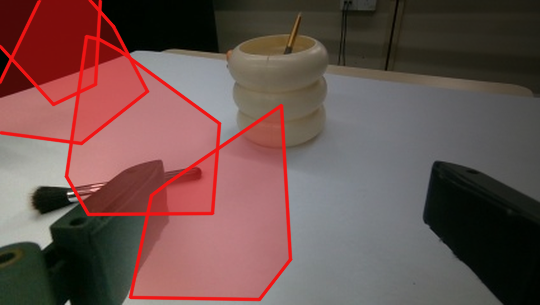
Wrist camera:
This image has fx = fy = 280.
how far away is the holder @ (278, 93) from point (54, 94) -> About 45.4 cm.
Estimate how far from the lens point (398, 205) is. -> About 22.4 cm.
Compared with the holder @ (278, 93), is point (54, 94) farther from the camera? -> Yes.
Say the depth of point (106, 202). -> About 6.1 cm.
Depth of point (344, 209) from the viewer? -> About 22.5 cm.
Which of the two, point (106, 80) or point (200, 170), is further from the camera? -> Point (106, 80).
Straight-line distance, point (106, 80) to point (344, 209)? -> About 51.2 cm.
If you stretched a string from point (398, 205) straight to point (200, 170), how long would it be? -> About 17.9 cm.
